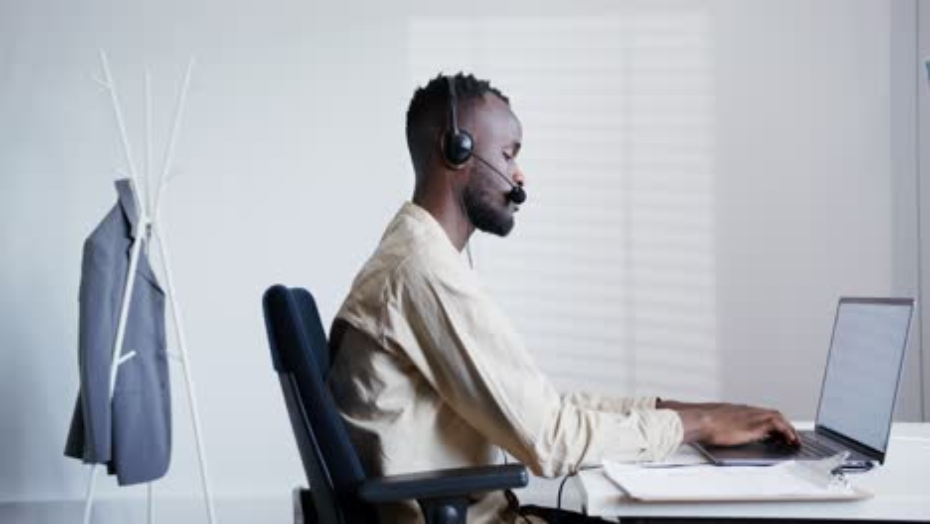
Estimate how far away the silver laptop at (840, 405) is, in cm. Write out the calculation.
Opposite edges: (695, 445), (887, 444)
Actual size ≈ 28.7 cm
Size in pixels = sqrt((887 - 695)^2 + (445 - 444)^2) = 192 px
Focal length ≈ 1220 px
Depth = focal length * actual size / size in pixels = 1220 * 28.7 / 192 = 182.4 cm
